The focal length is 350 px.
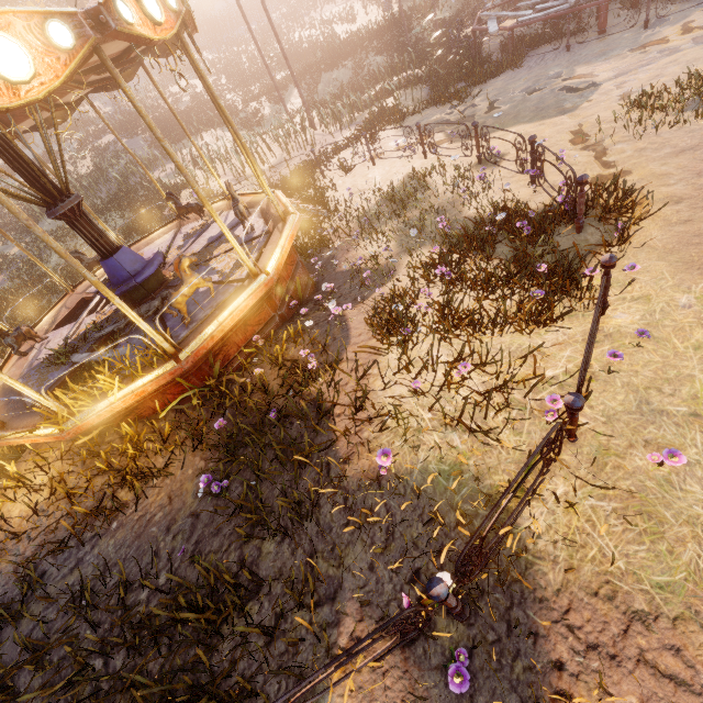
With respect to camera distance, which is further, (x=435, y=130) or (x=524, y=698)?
(x=435, y=130)

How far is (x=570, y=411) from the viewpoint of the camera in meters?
3.20

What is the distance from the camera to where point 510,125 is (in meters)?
9.58

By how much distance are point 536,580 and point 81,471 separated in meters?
6.16

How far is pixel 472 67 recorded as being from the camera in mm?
13289

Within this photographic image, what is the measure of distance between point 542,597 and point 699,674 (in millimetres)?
1060

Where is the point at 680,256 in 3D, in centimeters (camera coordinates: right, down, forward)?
(448, -129, 479)

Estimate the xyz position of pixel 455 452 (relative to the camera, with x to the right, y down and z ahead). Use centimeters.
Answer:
(113, 109, 382)

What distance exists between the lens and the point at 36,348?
814 centimetres

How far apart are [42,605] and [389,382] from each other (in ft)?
17.0

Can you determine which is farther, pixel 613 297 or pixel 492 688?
pixel 613 297

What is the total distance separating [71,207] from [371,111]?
45.0 feet

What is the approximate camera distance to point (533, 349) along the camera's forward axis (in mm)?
4160

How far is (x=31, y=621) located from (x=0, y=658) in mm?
424

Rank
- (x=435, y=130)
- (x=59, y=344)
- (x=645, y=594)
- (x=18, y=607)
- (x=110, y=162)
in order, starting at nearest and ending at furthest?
(x=645, y=594)
(x=18, y=607)
(x=59, y=344)
(x=435, y=130)
(x=110, y=162)

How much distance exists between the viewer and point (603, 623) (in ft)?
9.89

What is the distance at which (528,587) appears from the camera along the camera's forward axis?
9.94ft

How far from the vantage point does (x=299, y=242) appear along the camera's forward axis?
32.8 feet

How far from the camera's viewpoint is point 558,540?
133 inches

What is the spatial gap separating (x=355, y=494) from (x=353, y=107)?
62.4 feet

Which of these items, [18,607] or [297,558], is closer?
[297,558]

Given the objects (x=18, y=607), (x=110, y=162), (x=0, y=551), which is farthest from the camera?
(x=110, y=162)

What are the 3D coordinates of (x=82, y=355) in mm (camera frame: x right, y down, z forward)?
(-5435, 78, 7113)
